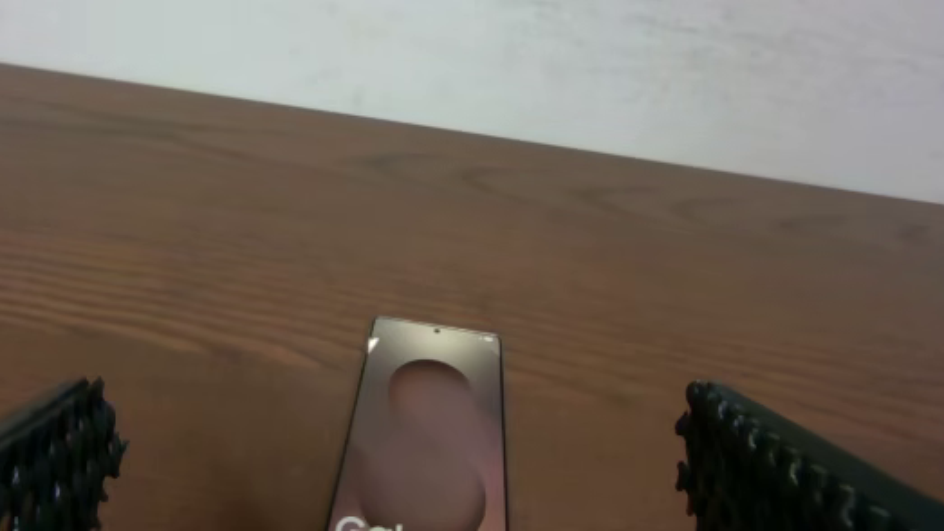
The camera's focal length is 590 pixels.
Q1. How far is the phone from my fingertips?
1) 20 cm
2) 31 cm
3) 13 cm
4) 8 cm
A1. 1) 20 cm

